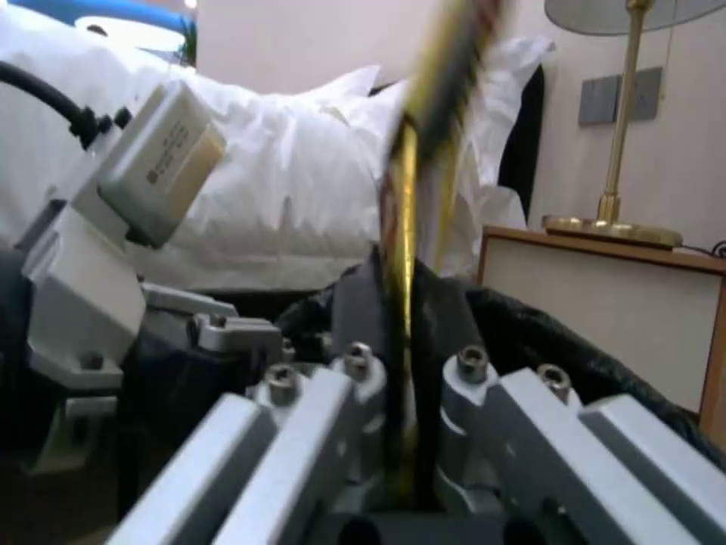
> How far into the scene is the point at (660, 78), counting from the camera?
approx. 35.2 inches
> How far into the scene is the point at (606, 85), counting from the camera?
approx. 38.4 inches
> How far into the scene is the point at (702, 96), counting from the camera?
approx. 32.8 inches
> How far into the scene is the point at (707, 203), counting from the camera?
approx. 32.1 inches
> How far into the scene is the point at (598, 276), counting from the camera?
approx. 24.1 inches
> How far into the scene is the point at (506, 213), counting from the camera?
approx. 40.2 inches
